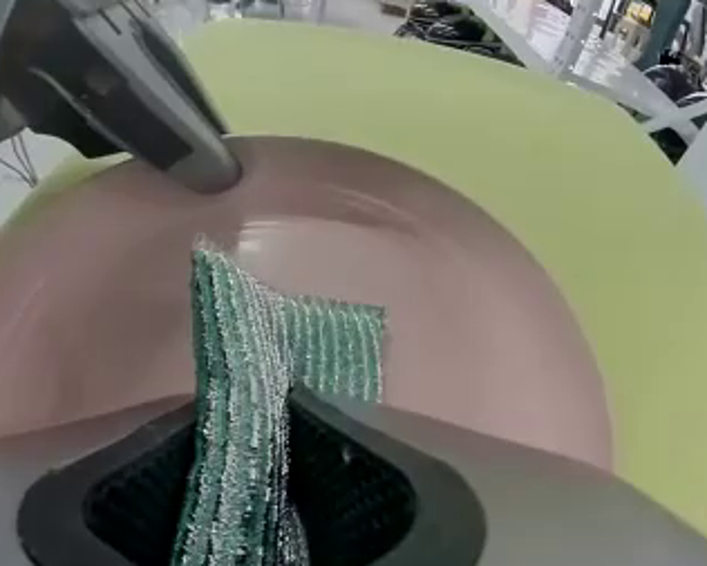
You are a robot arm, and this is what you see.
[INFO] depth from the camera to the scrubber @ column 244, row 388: 9 cm
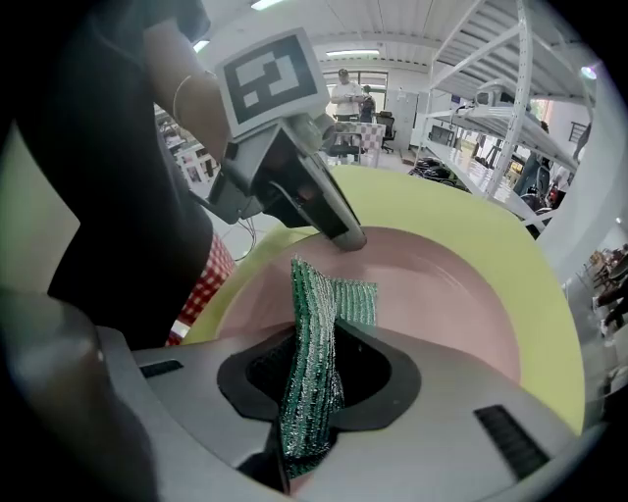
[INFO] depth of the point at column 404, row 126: 310 cm
